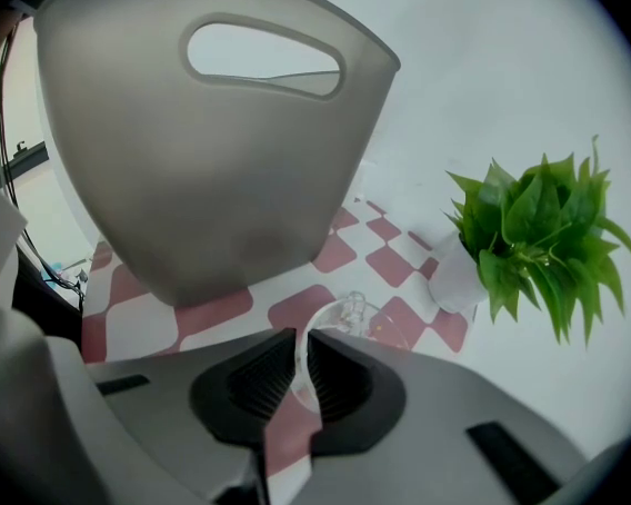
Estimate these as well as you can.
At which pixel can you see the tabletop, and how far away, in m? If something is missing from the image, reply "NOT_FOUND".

[218, 312], 0.164 metres

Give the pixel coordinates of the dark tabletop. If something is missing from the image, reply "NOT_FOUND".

NOT_FOUND

